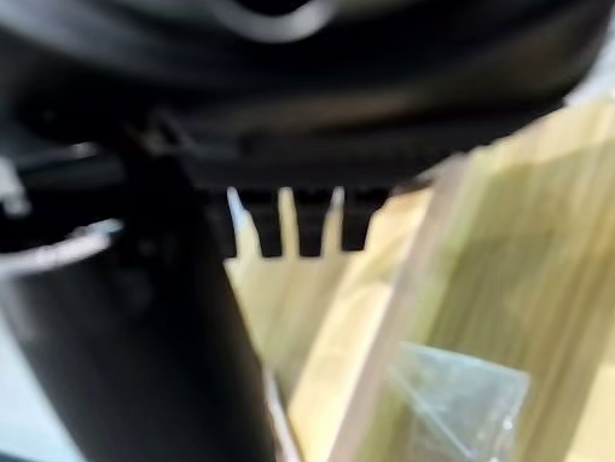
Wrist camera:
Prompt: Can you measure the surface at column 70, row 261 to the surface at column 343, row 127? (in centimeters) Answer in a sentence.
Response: As the crow flies, the surface at column 70, row 261 to the surface at column 343, row 127 is 5.0 cm.

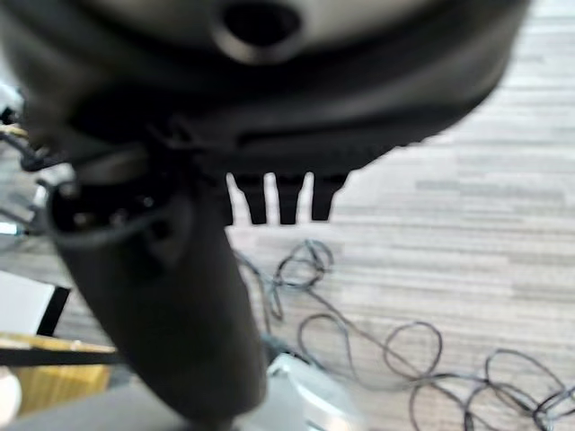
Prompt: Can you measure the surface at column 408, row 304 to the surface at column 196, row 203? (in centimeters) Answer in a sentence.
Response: As the crow flies, the surface at column 408, row 304 to the surface at column 196, row 203 is 55.4 cm.

